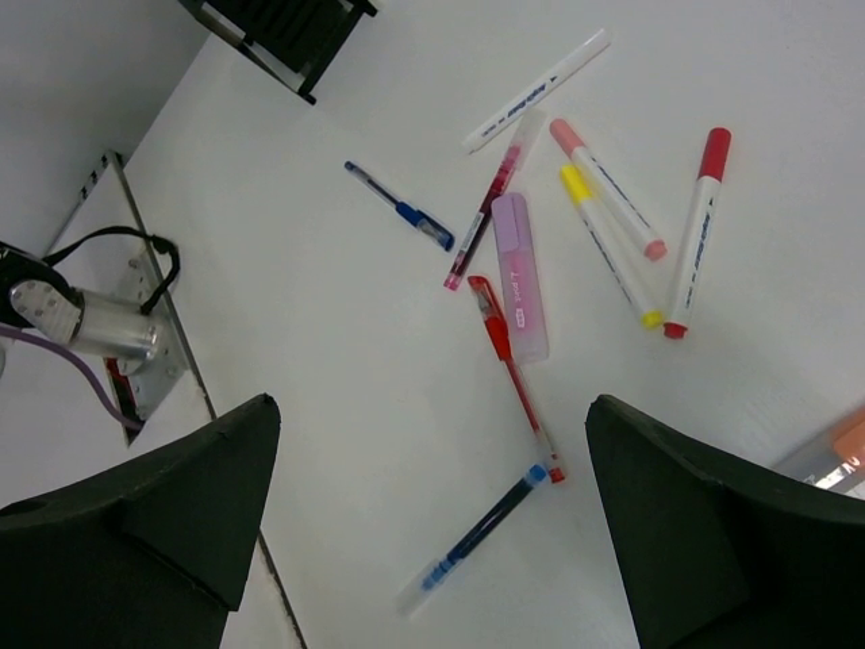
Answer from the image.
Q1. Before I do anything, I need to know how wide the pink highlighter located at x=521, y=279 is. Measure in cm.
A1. About 2.3 centimetres

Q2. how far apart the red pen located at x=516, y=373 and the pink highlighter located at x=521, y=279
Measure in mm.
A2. About 61 millimetres

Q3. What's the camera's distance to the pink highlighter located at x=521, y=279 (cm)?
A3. About 34.5 centimetres

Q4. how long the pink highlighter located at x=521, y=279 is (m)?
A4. About 0.116 metres

